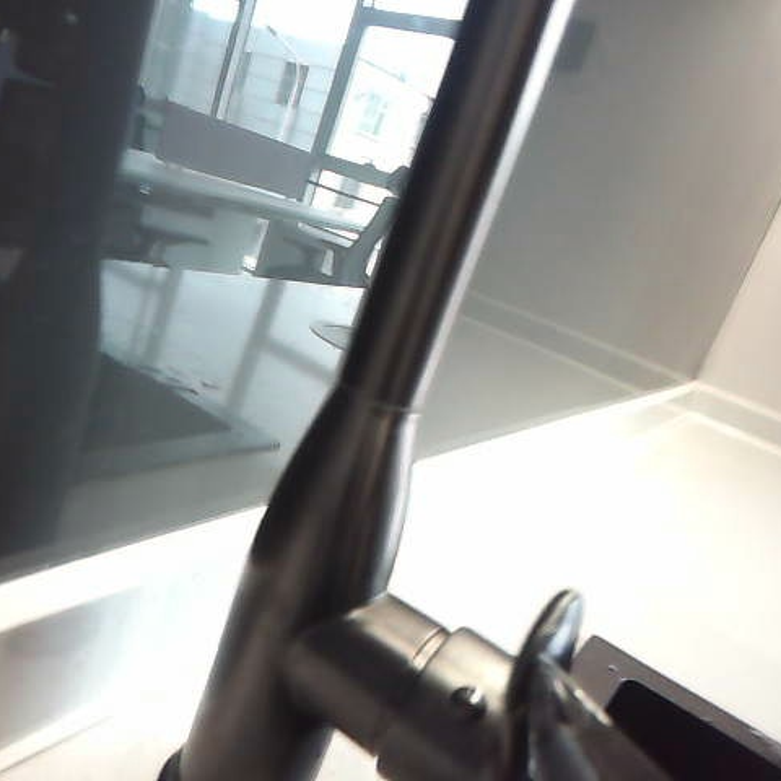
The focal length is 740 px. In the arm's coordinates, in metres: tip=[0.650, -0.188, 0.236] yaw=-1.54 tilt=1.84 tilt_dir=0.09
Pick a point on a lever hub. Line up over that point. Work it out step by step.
Lever hub: pixel (402, 684)
Where the gripper would land: below the picture
Error right in the picture ≈ 0.042 m
Error up in the picture ≈ 0.077 m
Picture right, in the arm's axes = (cos(yaw), sin(yaw)) = (cos(-1.54), sin(-1.54)) = (0.031, -1.000)
Picture up, in the arm's axes = (-sin(yaw), cos(yaw)) = (1.000, 0.031)
Move = error right × picture right + error up × picture up = 0.042 × (0.031, -1.000) + 0.077 × (1.000, 0.031) = (0.078, -0.040) m
Goal = tip + move = (0.650, -0.188) + (0.078, -0.040) = (0.728, -0.228) m
Distance to move = √(0.078² + (-0.040)²) = 0.088 m
Lined up before the move (within 0.02 m)? 0.088 ≥ 0.02, so no
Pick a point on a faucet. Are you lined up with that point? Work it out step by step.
Faucet: pixel (427, 244)
Where the gripper would land: below the picture
Error right in the picture ≈ 0.025 m
Error up in the picture ≈ 0.098 m
Picture right, in the arm's axes = (cos(yaw), sin(yaw)) = (cos(-1.54), sin(-1.54)) = (0.031, -1.000)
Picture up, in the arm's axes = (-sin(yaw), cos(yaw)) = (1.000, 0.031)
Move = error right × picture right + error up × picture up = 0.025 × (0.031, -1.000) + 0.098 × (1.000, 0.031) = (0.099, -0.022) m
Goal = tip + move = (0.650, -0.188) + (0.099, -0.022) = (0.749, -0.210) m
Distance to move = √(0.099² + (-0.022)²) = 0.101 m
Lined up (within 0.02 m)? 0.101 ≥ 0.02, so no
